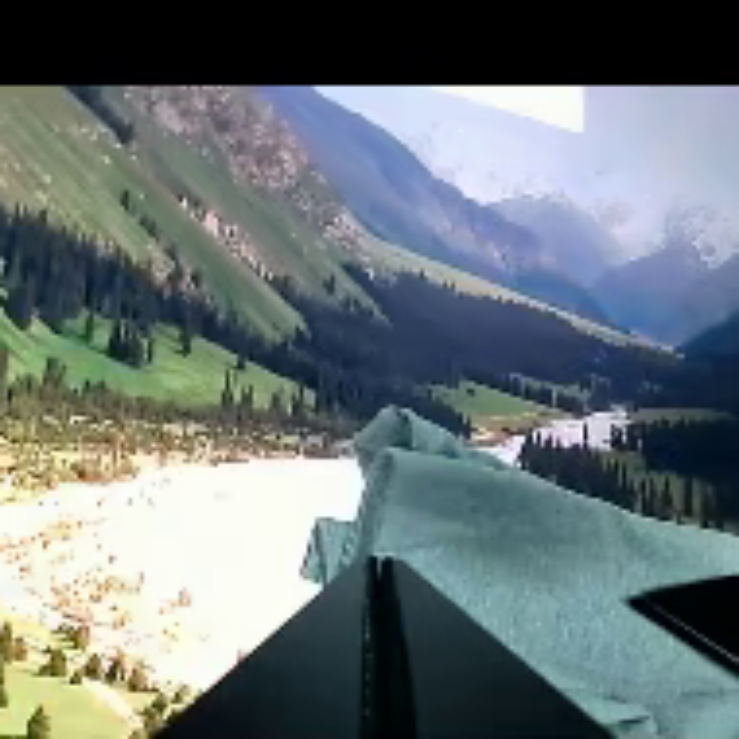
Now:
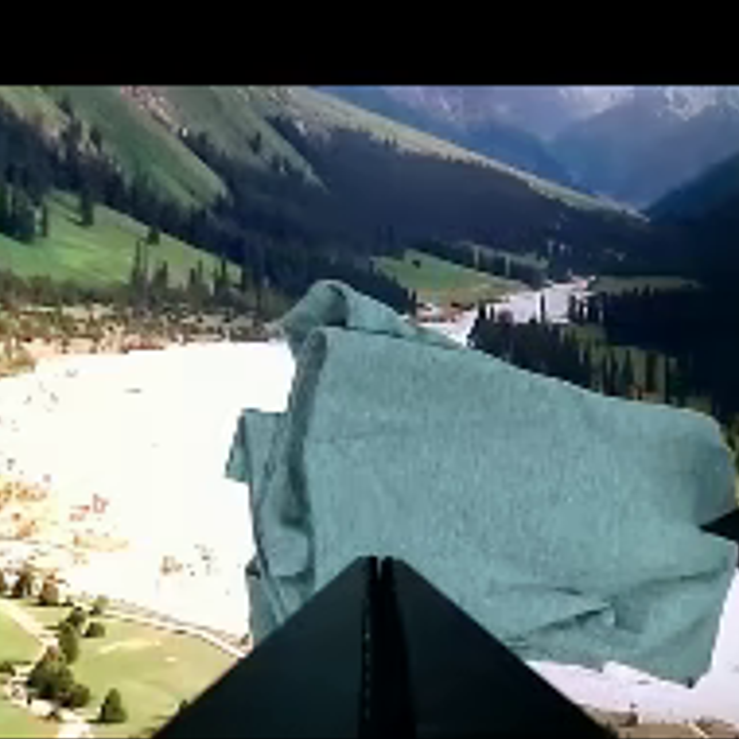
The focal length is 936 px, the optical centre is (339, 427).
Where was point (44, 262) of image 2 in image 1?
[149, 384]
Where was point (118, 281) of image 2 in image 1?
[210, 402]
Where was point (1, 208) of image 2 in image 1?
[116, 338]
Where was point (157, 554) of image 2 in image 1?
[232, 647]
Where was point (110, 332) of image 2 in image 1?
[202, 446]
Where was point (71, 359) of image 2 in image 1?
[168, 469]
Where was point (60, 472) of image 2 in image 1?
[153, 569]
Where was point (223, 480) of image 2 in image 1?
[300, 580]
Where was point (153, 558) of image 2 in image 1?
[229, 650]
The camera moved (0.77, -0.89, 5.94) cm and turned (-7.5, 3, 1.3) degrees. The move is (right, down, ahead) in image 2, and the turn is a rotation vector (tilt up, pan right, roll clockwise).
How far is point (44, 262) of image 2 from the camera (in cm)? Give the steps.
In image 1: (149, 384)
Lens distortion: small
With the camera's turn undone = (149, 384) rotated by (7.5, -3, -1.3) degrees = (92, 263)
Disparity in x = 92 − 44 = 48 px
Pixels from centre = 92 − 339 = -247 px
Depth = (focal length × move right − pixels from centre × move ahead) ÷ disparity = (936 × 0.77 − (-247) × 5.94) ÷ 48 = (720.72 − (-1467.18)) ÷ 48 = 2187.9 ÷ 48 = 45.6 cm
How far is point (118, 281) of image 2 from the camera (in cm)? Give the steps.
In image 1: (210, 402)
Lens distortion: small
With the camera's turn undone = (210, 402) rotated by (7.5, -3, -1.3) degrees = (156, 281)
Disparity in x = 156 − 118 = 38 px
Pixels from centre = 156 − 339 = -183 px
Depth = (focal length × move right − pixels from centre × move ahead) ÷ disparity = (936 × 0.77 − (-183) × 5.94) ÷ 38 = (720.72 − (-1087.02)) ÷ 38 = 1807.74 ÷ 38 = 47.6 cm
